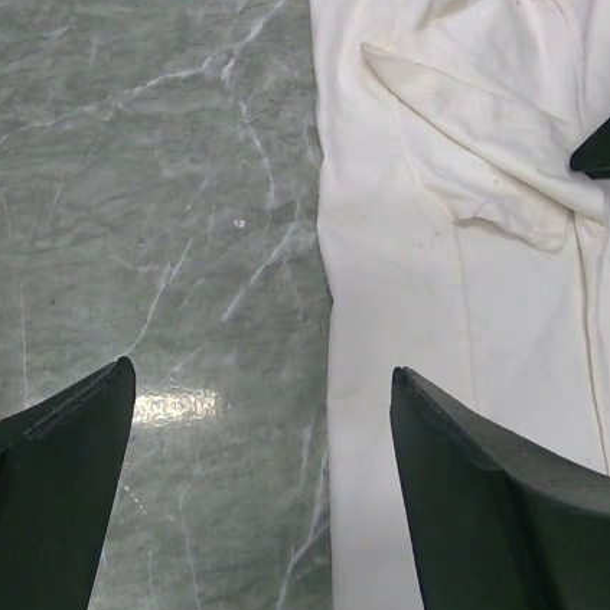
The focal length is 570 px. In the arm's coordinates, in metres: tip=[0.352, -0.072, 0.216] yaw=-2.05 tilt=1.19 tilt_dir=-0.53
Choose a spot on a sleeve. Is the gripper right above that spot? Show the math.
Sleeve: pixel (473, 134)
Going straight down, the gripper lands at: (233, 440)
Offset right in the image ≈ 0.161 m
Offset up in the image ≈ 0.213 m
Image right, in the arm's axes = (cos(yaw), sin(yaw)) = (cos(-2.05), sin(-2.05)) = (-0.461, -0.887)
Image up, in the arm's axes = (-sin(yaw), cos(yaw)) = (0.887, -0.461)
Move = offset right * image right + offset up * image up = 0.161 * (-0.461, -0.887) + 0.213 * (0.887, -0.461) = (0.115, -0.241) m
Target = tip + move = (0.352, -0.072) + (0.115, -0.241) = (0.467, -0.313) m
Length of the move = sqrt(0.115^2 + (-0.241)^2) = 0.267 m
Lined up (within 0.02 m)? 0.267 >= 0.02, so no
